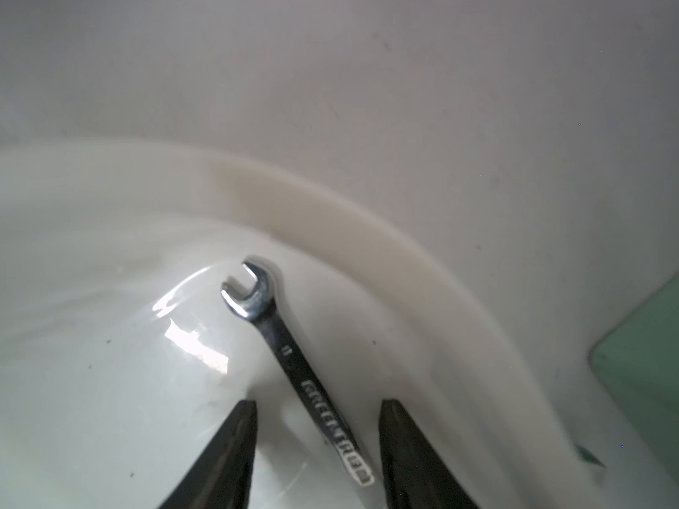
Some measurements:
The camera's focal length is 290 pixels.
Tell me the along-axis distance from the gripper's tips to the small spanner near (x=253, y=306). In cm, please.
0.8 centimetres
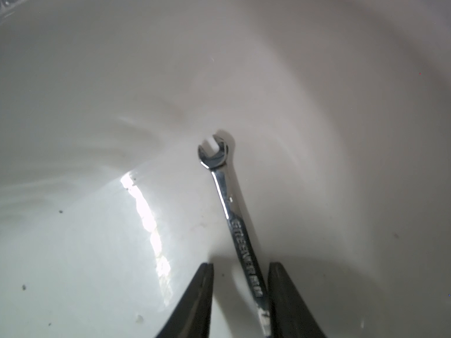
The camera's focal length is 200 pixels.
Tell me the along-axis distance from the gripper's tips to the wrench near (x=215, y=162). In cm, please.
1.9 centimetres
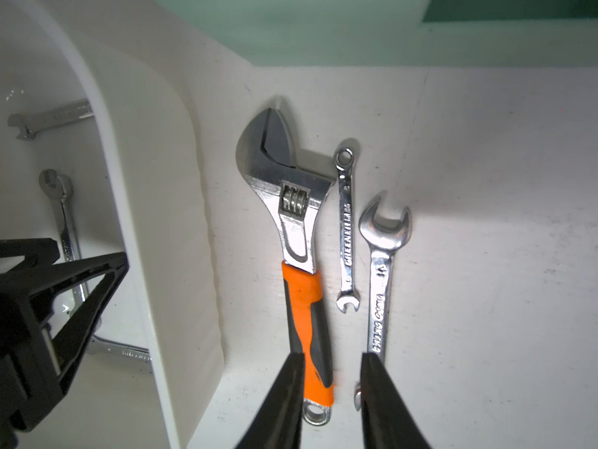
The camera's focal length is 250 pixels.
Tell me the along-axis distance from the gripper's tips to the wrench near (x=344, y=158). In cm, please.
7.8 centimetres
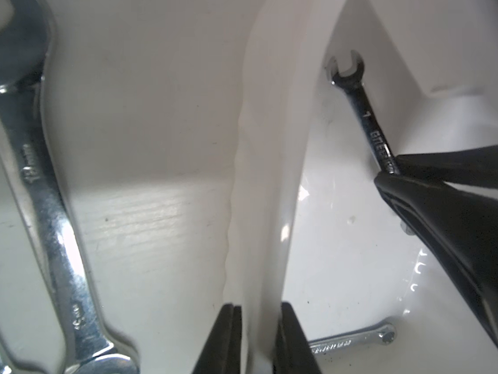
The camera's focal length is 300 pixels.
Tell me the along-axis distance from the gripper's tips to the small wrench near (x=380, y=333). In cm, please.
5.9 centimetres
